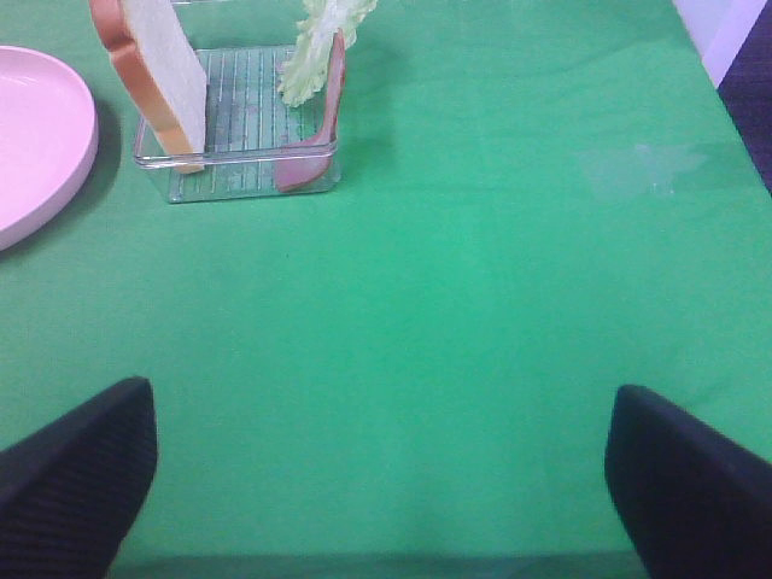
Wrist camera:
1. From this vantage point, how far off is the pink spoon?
40.9 cm
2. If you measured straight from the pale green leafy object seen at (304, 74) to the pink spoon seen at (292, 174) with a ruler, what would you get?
10.1 cm
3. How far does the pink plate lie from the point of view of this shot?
45.1 cm
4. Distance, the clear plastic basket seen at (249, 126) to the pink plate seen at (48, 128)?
14.5 cm
